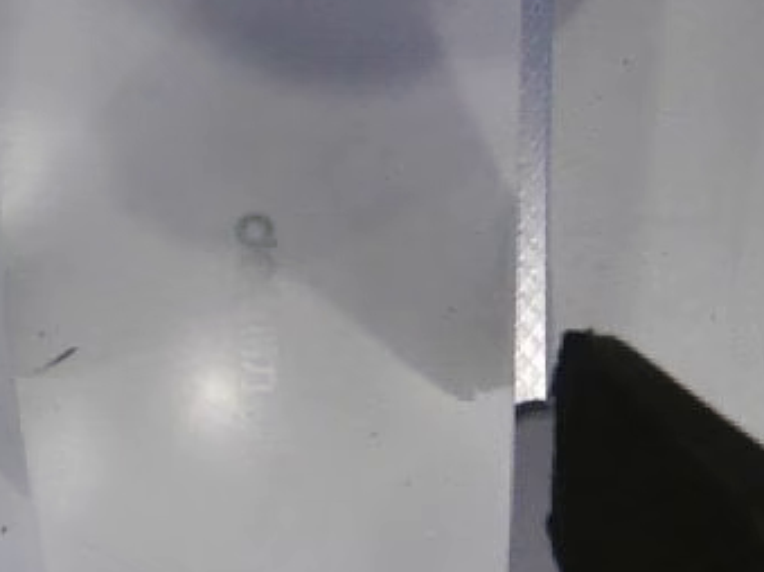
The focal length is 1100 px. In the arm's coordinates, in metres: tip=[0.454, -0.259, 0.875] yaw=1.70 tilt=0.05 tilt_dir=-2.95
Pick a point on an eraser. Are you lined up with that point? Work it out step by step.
Eraser: at (244, 172)
Spot straight below the gripper: (234, 346)
Offset right in the image ≈ 0.002 m
Offset up in the image ≈ 0.022 m
Image right, in the arm's axes = (cos(yaw), sin(yaw)) = (cos(1.70), sin(1.70)) = (-0.129, 0.992)
Image up, in the arm's axes = (-sin(yaw), cos(yaw)) = (-0.992, -0.129)
Move = offset right · image right + offset up · image up = 0.002 · (-0.129, 0.992) + 0.022 · (-0.992, -0.129) = (-0.022, -0.001) m
New position = tip + move = (0.454, -0.259) + (-0.022, -0.001) = (0.432, -0.260) m
Length of the move = √((-0.022)² + (-0.001)²) = 0.022 m
Lined up (within 0.02 m)? 0.022 ≥ 0.02, so no
